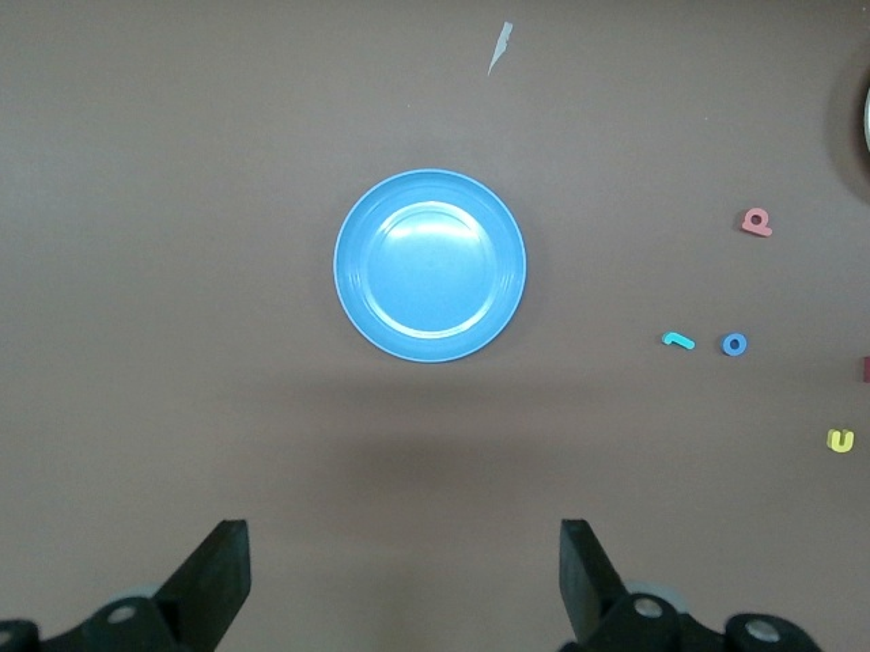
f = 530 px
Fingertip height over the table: 16.2 inches
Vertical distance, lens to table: 22.3 inches
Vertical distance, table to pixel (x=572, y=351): 0.0 inches
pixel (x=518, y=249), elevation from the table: 0.7 inches
